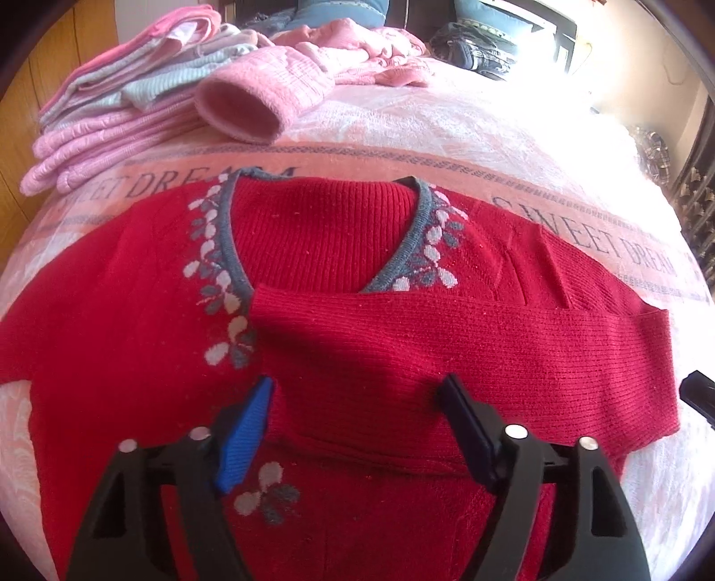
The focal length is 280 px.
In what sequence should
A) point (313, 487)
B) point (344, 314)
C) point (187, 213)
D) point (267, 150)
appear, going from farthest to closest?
point (267, 150), point (187, 213), point (344, 314), point (313, 487)

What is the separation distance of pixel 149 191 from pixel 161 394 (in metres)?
0.218

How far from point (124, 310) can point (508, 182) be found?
355 mm

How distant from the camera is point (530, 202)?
0.720 ft

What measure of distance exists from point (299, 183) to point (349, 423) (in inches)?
6.31

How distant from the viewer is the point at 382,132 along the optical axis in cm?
25.9

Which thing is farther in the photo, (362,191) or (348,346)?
(362,191)

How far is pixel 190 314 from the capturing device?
0.457ft

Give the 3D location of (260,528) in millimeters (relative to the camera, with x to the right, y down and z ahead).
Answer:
(-42, 97, 84)

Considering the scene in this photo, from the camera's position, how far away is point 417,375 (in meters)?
0.115

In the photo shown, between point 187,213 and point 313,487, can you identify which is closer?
point 313,487

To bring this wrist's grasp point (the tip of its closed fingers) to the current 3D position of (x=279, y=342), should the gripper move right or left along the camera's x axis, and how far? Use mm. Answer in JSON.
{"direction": "left", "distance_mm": 36}

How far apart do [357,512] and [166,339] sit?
0.442 feet

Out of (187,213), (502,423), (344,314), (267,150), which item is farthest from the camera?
(267,150)

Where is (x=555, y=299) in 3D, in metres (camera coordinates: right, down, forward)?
(0.136, -0.003, 0.152)

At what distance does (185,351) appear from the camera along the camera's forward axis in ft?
0.418

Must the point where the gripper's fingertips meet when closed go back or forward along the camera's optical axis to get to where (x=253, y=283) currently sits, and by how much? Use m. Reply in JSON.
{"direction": "forward", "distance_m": 0.022}

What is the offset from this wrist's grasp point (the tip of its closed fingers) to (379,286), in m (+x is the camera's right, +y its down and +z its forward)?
(0.012, -0.044, 0.017)

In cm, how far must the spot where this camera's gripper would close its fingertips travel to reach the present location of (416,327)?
3.8

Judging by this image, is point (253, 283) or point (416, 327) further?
point (253, 283)

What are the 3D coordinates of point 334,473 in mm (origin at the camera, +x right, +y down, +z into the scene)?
(-10, 73, 101)

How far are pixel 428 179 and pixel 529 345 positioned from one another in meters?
0.161

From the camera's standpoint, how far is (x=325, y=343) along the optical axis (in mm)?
118

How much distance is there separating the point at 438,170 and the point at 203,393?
0.830ft

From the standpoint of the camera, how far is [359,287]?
5.92 inches

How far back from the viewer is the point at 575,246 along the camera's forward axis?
19.2 centimetres

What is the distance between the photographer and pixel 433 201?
17.5cm
